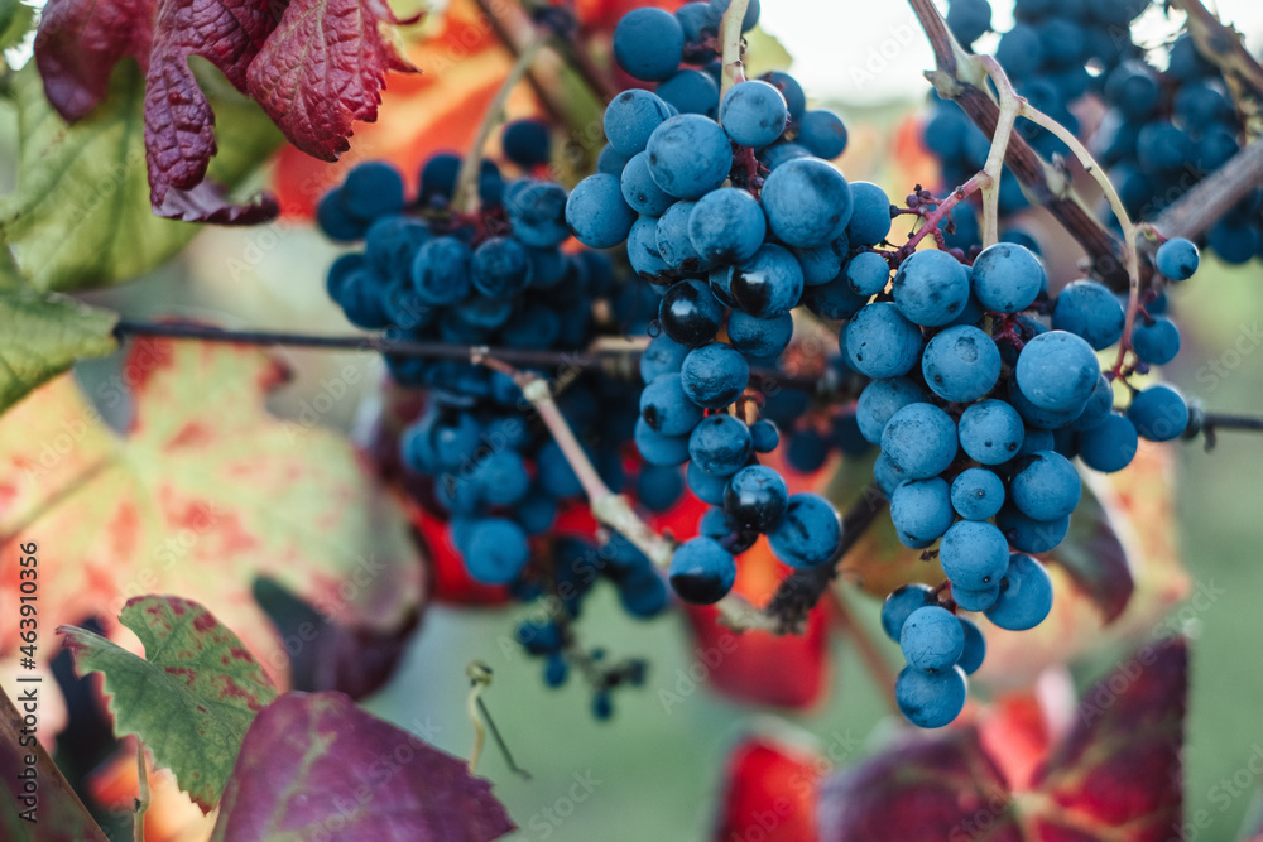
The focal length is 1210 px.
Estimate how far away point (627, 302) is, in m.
0.293
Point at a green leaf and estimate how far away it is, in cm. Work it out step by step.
Position in the image: (179, 689)
Opposite edges: (124, 606), (233, 763)
Span in pixels = sqrt((233 - 124)^2 + (763 - 606)^2) = 191 px
Actual span: about 3.6 cm
Depth = focal length * actual span / span in pixels = 1210 * 3.6 / 191 = 22.8 cm
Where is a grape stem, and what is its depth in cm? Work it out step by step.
Position in the image: (1118, 213)
Opposite edges: (992, 59), (1120, 375)
Span in pixels = sqrt((1120 - 992)^2 + (375 - 59)^2) = 341 px
Actual span: about 6.1 cm
Depth = focal length * actual span / span in pixels = 1210 * 6.1 / 341 = 21.6 cm
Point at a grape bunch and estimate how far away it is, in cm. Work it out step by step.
Position in the image: (484, 403)
Opposite edges: (428, 160), (610, 711)
Span in pixels = sqrt((610 - 428)^2 + (711 - 160)^2) = 580 px
Actual span: about 13.8 cm
Depth = focal length * actual span / span in pixels = 1210 * 13.8 / 580 = 28.8 cm
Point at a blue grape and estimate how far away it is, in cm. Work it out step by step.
Position in the image: (806, 202)
Opposite edges: (774, 169), (839, 234)
Span in pixels = sqrt((839 - 774)^2 + (234 - 169)^2) = 92 px
Actual span: about 1.5 cm
Depth = focal length * actual span / span in pixels = 1210 * 1.5 / 92 = 19.7 cm
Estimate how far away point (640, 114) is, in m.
0.215
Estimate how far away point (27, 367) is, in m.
0.270
